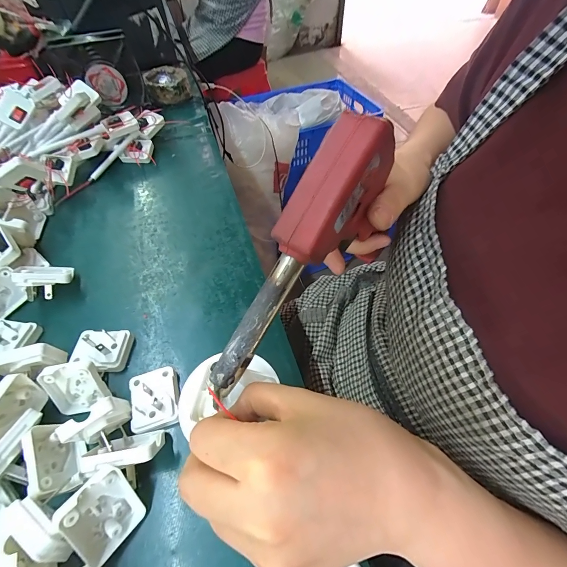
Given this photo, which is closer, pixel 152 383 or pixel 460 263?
pixel 460 263

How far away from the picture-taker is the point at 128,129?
1.486 ft

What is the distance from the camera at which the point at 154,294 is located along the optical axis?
32.4cm

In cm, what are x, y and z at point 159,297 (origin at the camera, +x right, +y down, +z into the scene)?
(-13.3, 1.6, 32.2)

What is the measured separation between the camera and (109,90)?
1.627 ft

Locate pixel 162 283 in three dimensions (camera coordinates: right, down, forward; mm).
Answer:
(-135, 0, 333)

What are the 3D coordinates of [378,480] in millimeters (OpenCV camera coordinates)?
(40, 84, 127)

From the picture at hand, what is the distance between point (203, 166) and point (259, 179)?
0.47 meters

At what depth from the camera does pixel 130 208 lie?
41.1 centimetres

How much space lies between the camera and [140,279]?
1.102ft

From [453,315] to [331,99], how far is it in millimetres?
1292

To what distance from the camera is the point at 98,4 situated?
55.5 centimetres

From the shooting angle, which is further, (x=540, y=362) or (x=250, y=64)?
(x=250, y=64)

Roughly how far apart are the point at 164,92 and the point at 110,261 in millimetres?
390

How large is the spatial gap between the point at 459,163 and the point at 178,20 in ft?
6.11

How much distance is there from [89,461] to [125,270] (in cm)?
20.2

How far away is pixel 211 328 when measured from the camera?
299mm

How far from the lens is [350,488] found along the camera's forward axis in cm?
12.1

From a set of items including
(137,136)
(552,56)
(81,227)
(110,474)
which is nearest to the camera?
(552,56)

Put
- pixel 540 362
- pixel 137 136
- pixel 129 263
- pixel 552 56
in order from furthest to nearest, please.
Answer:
1. pixel 137 136
2. pixel 129 263
3. pixel 552 56
4. pixel 540 362

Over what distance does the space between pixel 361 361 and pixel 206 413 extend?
0.638ft

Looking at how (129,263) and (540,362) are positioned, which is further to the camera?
(129,263)

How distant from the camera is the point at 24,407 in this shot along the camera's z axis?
0.785 feet
